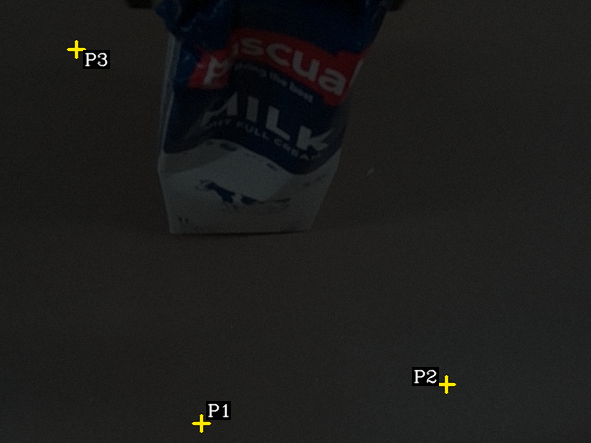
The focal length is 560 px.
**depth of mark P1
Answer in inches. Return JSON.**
{"value_in": 10.5}

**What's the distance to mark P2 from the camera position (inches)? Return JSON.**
{"value_in": 11.4}

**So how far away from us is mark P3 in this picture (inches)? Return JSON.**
{"value_in": 12.6}

